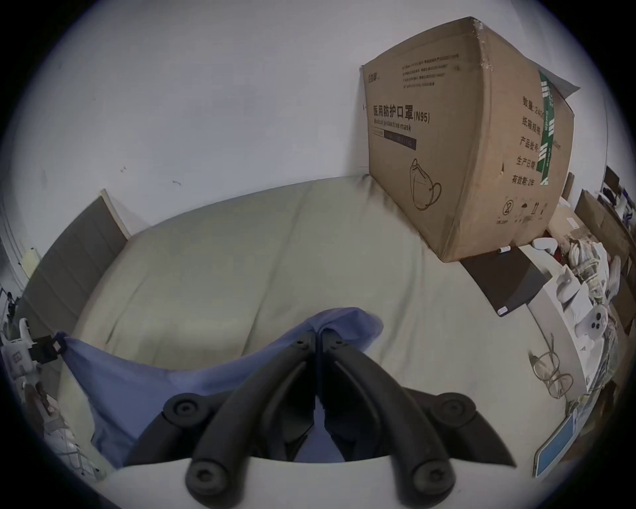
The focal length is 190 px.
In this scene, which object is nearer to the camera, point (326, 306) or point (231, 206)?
point (326, 306)

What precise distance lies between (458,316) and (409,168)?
390mm

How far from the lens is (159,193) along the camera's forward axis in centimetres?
72.9

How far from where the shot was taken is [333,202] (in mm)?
614

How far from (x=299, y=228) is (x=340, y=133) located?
0.496m

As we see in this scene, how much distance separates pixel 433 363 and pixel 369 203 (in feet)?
1.616

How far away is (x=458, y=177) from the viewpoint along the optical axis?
265 mm

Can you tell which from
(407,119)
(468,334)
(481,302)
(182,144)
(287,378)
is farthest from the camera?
(182,144)

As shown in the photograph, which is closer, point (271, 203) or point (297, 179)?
point (271, 203)

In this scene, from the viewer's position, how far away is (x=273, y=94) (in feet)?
1.808

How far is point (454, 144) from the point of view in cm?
24.6

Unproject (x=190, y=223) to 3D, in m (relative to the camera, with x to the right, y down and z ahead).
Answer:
(-0.554, -0.138, 0.690)

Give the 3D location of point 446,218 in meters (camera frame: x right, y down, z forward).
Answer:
(0.271, -0.077, 0.334)

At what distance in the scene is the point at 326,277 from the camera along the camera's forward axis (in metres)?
0.375

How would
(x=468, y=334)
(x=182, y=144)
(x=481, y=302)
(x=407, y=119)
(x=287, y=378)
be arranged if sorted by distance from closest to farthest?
(x=287, y=378), (x=468, y=334), (x=481, y=302), (x=407, y=119), (x=182, y=144)

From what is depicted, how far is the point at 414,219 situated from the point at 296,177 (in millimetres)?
553

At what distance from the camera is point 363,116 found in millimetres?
643

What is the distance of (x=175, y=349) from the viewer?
0.909 ft

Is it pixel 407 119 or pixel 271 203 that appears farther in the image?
pixel 271 203

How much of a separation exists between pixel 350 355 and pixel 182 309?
0.438 m

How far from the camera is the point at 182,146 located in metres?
0.616

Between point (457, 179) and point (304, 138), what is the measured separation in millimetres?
634

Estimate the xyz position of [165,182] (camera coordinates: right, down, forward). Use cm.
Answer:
(-77.4, -36.8, 70.2)
